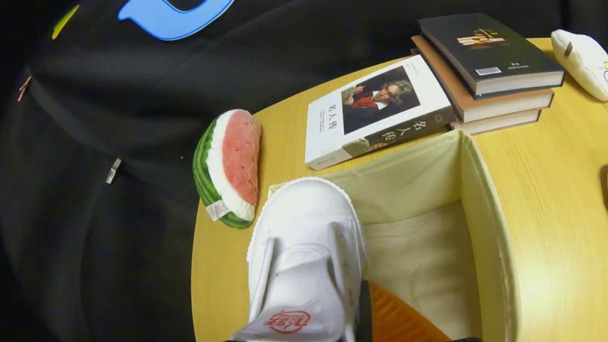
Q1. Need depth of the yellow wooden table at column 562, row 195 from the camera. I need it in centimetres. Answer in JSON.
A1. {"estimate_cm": 19.6}

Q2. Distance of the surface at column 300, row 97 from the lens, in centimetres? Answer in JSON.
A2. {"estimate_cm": 62.8}

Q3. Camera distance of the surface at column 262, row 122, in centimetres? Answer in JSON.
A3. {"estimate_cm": 66.4}

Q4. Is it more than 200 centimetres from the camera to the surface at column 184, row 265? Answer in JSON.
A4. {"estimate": false}

